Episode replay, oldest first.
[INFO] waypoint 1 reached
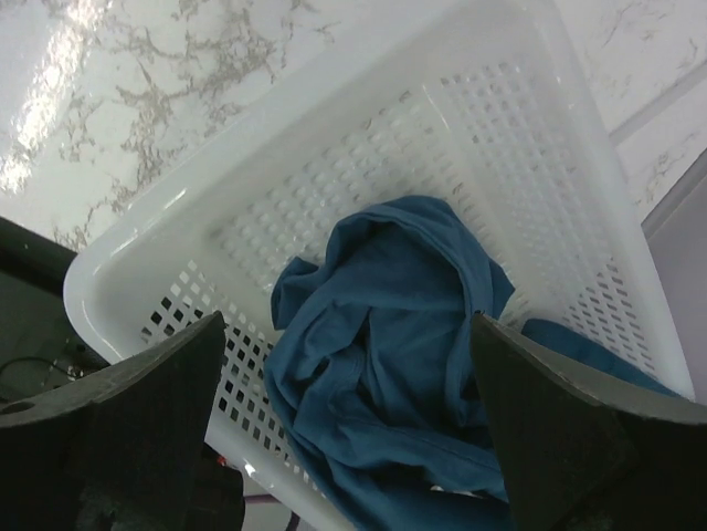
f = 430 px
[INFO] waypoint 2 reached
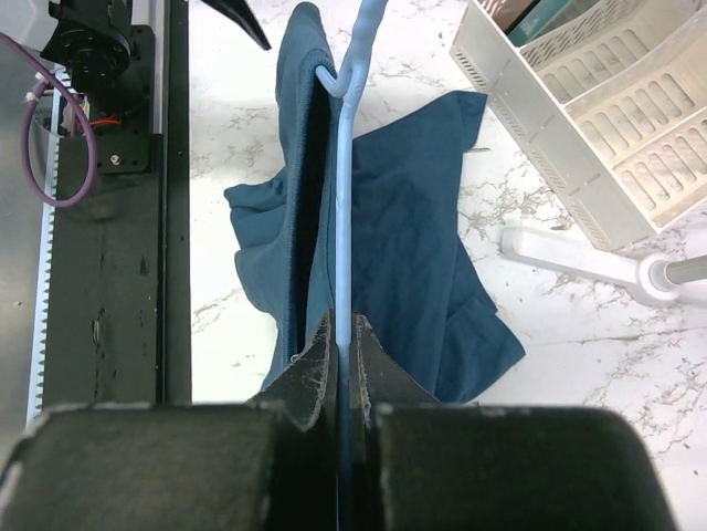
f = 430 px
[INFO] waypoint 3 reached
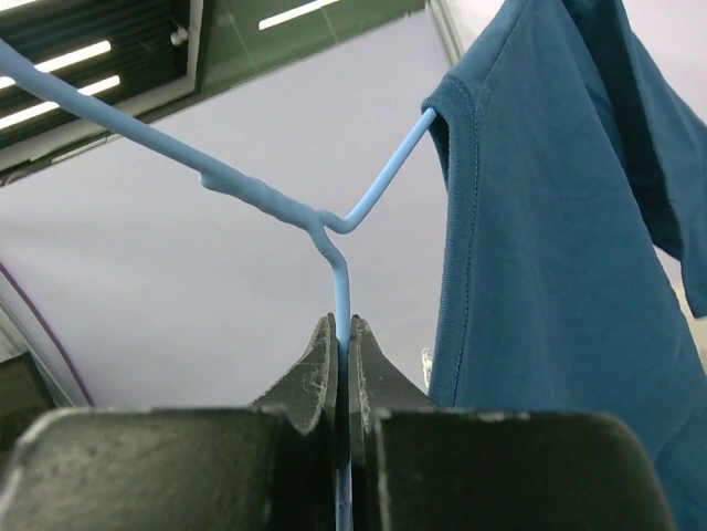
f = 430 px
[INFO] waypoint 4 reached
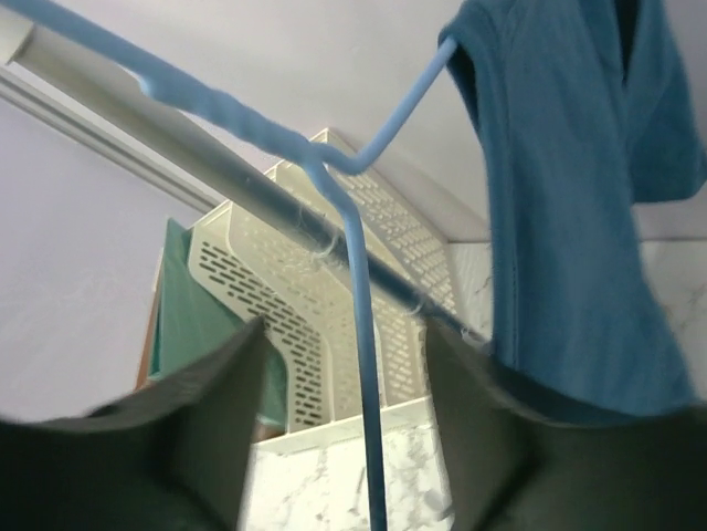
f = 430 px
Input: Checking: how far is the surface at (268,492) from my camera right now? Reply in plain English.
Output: From the viewpoint of this photo, the surface at (268,492) is 67.3 centimetres away.
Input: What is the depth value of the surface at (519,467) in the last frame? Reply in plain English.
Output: The distance from the camera to the surface at (519,467) in the last frame is 6.4 centimetres.
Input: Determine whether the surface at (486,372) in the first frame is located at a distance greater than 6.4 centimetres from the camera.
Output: yes
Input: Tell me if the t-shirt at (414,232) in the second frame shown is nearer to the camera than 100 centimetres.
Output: yes
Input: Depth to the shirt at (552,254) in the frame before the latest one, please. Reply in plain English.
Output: Along the camera's viewing axis, the shirt at (552,254) in the frame before the latest one is 20.3 centimetres out.
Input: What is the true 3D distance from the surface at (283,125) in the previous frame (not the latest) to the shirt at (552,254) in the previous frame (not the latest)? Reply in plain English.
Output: The surface at (283,125) in the previous frame (not the latest) and the shirt at (552,254) in the previous frame (not the latest) sit about 76.8 centimetres from each other.
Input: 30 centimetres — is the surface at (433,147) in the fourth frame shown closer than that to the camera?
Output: no
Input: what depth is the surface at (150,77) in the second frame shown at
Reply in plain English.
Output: Looking through the camera, the surface at (150,77) in the second frame shown is about 51.7 centimetres away.
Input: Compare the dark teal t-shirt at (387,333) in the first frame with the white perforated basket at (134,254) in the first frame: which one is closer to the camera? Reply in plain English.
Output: Of the dark teal t-shirt at (387,333) in the first frame and the white perforated basket at (134,254) in the first frame, the one in front from the camera's view is the white perforated basket.
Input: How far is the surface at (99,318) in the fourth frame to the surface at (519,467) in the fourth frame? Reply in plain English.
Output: A straight line from the surface at (99,318) in the fourth frame to the surface at (519,467) in the fourth frame would be 78.1 centimetres long.
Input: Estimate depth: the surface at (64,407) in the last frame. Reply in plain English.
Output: The surface at (64,407) in the last frame sits 67.5 centimetres from the camera.
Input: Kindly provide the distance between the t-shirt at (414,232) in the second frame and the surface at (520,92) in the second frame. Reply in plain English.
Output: As the crow flies, the t-shirt at (414,232) in the second frame to the surface at (520,92) in the second frame is 20.2 centimetres.
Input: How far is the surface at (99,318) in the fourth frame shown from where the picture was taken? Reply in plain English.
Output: The camera sees the surface at (99,318) in the fourth frame shown at a depth of 70.7 centimetres.
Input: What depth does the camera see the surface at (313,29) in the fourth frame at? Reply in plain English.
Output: The camera is separated from the surface at (313,29) in the fourth frame by 35.5 centimetres.
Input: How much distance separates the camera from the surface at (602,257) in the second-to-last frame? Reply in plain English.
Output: The range from the camera to the surface at (602,257) in the second-to-last frame is 21.7 centimetres.
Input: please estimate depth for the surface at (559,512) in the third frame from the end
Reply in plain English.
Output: Measured from the camera, the surface at (559,512) in the third frame from the end is 3.0 centimetres away.
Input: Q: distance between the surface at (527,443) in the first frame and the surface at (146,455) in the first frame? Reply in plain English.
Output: In the real scene, the surface at (527,443) in the first frame and the surface at (146,455) in the first frame are separated by 8.7 centimetres, point to point.
